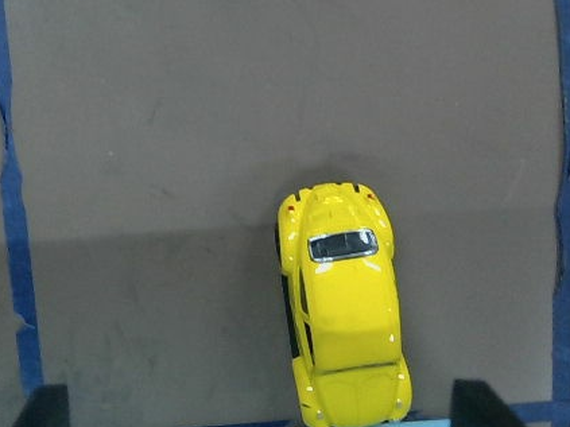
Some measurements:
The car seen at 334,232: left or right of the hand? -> right
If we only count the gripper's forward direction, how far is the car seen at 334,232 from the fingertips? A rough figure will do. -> approximately 9 cm
